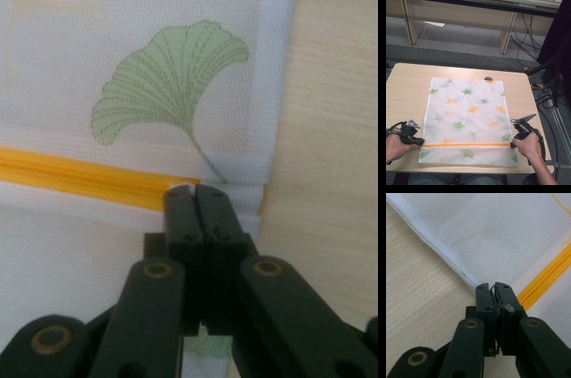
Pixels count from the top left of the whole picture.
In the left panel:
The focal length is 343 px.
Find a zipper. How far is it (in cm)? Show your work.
Location: (0, 163)
Edges: (8, 182), (13, 150)
Size in the image = √((13 − 8)² + (182 − 150)²) = 32 px
True size ≈ 1.4 cm
Distance = focal length × true size ÷ size in the image = 343 × 1.4 ÷ 32 = 15.0 cm
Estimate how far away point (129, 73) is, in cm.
11.7
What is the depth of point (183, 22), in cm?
10.7
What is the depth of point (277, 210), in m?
0.120
